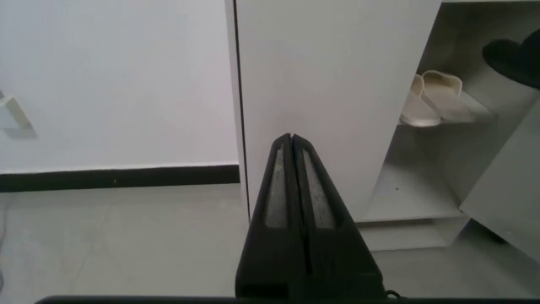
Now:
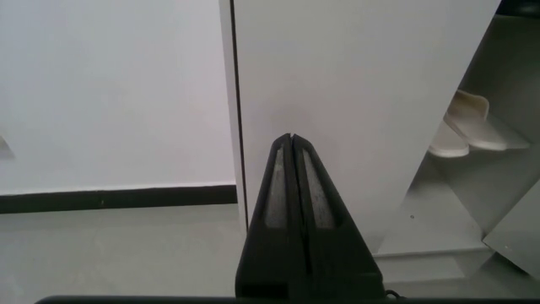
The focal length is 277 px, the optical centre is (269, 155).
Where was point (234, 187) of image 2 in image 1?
[237, 168]
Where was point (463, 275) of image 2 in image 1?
[444, 243]
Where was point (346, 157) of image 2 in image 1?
[330, 120]
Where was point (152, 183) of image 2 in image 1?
[160, 163]
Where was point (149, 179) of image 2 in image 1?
[158, 159]
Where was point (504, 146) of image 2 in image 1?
[472, 118]
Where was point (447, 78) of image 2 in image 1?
[410, 50]
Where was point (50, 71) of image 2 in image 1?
[72, 56]
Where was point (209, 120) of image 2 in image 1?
[213, 102]
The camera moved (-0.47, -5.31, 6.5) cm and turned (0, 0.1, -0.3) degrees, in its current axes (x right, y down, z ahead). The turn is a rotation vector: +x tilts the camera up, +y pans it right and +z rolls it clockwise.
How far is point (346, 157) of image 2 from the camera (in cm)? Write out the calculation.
Same point in image 1: (330, 120)
Lens distortion: small
Corrected for the turn = (330, 120) rotated by (0, -0.1, 0.3) degrees = (330, 120)
Shift in y = 120 - 157 = -37 px
Pixels from centre = 120 - 155 = -35 px
Depth = (focal length × move down - pixels from centre × move ahead) / shift = (277 × (-5.31) - (-35) × 6.5) / (-37) = (-1470.87 - (-227.5)) / (-37) = -1243.37 / (-37) = 33.6 cm
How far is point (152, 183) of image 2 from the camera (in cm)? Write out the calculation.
Same point in image 1: (160, 163)
Lens distortion: small
Corrected for the turn = (160, 163) rotated by (0, -0.1, 0.3) degrees = (159, 162)
Shift in y = 162 - 183 = -21 px
Pixels from centre = 162 - 155 = 7 px
Depth = (focal length × move down - pixels from centre × move ahead) / shift = (277 × (-5.31) - 7 × 6.5) / (-21) = (-1470.87 - 45.5) / (-21) = -1516.37 / (-21) = 72.2 cm
